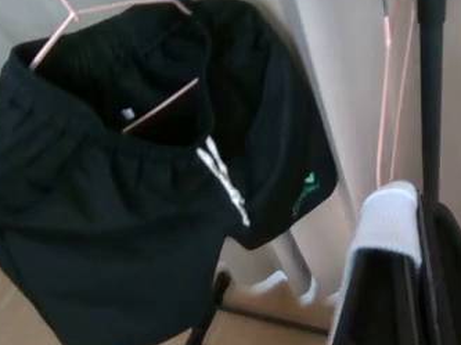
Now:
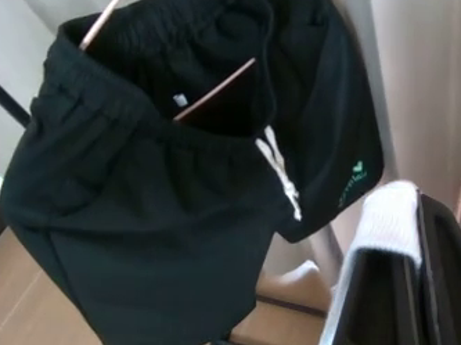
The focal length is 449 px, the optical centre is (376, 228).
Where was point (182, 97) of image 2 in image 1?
[129, 111]
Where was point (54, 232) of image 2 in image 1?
[7, 230]
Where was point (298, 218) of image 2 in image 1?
[246, 224]
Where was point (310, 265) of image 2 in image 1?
[280, 275]
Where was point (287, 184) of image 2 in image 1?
[231, 192]
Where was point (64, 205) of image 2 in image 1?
[15, 206]
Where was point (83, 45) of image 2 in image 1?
[33, 64]
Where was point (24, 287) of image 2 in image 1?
out of view
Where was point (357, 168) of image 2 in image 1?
[309, 179]
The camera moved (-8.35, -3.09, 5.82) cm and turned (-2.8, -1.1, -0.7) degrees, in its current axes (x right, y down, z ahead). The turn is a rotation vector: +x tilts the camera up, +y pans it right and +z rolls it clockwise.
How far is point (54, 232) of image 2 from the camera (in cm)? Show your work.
Match in image 1: (7, 230)
Lens distortion: too large to triangulate
Depth by eye ≈ 45.6 cm
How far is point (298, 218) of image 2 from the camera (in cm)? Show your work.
Match in image 1: (246, 224)
Lens distortion: small
Without the rotation = (246, 224) rotated by (2.8, 1.1, 0.7) degrees = (255, 201)
Shift in x = 255 - 298 = -43 px
Pixels from centre = 255 - 376 = -121 px
Depth = (focal length * move right - pixels from centre * move ahead) / shift = (449 * (-8.35) - (-121) * 5.82) / (-43) = (-3749.15 - (-704.22)) / (-43) = -3044.93 / (-43) = 70.8 cm
